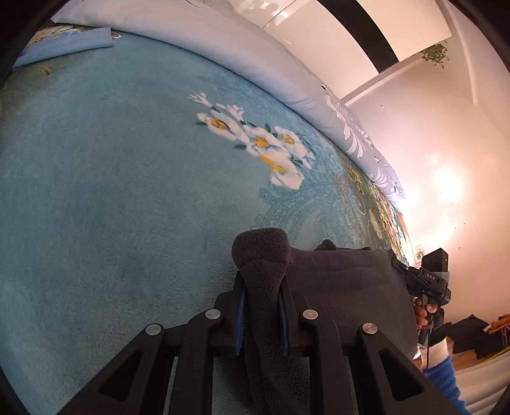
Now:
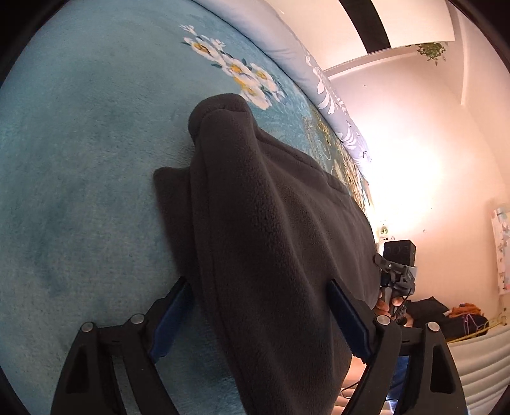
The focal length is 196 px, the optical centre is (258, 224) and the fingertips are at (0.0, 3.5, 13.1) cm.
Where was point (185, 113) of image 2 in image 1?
[218, 236]
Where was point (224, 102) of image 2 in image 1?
[261, 248]
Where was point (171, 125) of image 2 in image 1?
[206, 260]
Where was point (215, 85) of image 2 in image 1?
[242, 179]
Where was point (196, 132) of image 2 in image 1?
[240, 283]
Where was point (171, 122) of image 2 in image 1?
[205, 255]
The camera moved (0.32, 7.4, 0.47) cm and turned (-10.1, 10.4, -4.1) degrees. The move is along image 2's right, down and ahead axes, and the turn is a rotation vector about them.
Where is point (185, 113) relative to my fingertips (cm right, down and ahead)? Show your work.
Match in image 1: (218, 236)
Lens distortion: too large to triangulate
Estimated depth: about 13.7 cm
Right of the camera: about -6.1 cm
Down from the camera: about -9.3 cm
From the fingertips = (right, down, depth) - fingertips = (-6.1, -9.3, 13.7) - (0.0, 3.5, 13.1) = (-6.1, -12.8, 0.6) cm
Would closing now pinch that exact spot? no
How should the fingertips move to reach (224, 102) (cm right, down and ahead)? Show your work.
Match in image 1: (261, 248)
Lens distortion: too large to triangulate
Estimated depth: about 11.7 cm
Right of the camera: about -2.4 cm
Down from the camera: about -8.6 cm
From the fingertips = (right, down, depth) - fingertips = (-2.4, -8.6, 11.7) - (0.0, 3.5, 13.1) = (-2.4, -12.1, -1.4) cm
Would closing now pinch that exact spot? no
